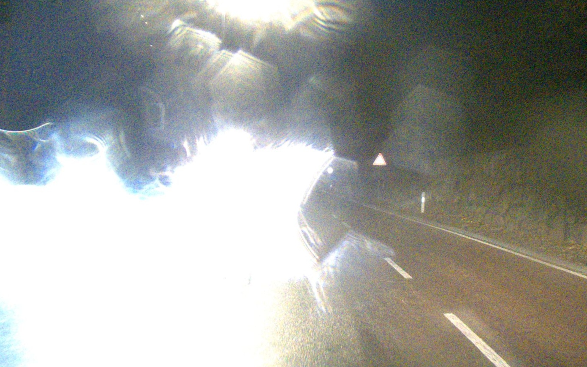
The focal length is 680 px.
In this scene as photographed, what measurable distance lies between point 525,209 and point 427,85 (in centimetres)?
2871

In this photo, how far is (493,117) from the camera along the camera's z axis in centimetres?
3483

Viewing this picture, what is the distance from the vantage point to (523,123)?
29941 mm

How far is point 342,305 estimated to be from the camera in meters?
8.59

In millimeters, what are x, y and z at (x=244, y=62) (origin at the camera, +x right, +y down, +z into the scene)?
(-1776, -4237, 25134)

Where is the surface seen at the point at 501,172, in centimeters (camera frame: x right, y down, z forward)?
(648, -33, 2084)

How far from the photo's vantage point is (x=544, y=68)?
27699mm

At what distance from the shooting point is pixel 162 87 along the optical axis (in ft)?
58.1

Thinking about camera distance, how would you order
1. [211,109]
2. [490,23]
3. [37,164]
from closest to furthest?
[211,109], [490,23], [37,164]

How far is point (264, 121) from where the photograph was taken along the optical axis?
2555 centimetres

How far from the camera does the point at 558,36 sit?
84.2 ft

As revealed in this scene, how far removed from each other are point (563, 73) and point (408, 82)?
1109 inches

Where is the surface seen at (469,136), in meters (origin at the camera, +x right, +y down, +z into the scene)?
(10.33, -2.61, 39.42)

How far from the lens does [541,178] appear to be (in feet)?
58.3

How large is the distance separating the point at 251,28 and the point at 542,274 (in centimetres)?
1636

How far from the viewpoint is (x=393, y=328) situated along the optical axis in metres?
7.38

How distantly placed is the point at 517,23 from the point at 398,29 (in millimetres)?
31155

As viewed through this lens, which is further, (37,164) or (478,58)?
(37,164)

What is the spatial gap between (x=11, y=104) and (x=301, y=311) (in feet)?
114

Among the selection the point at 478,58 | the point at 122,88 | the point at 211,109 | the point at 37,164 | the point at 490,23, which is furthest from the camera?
the point at 37,164

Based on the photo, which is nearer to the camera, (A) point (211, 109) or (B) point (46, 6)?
(B) point (46, 6)

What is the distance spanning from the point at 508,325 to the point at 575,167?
9066mm

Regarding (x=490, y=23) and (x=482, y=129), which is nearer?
(x=490, y=23)
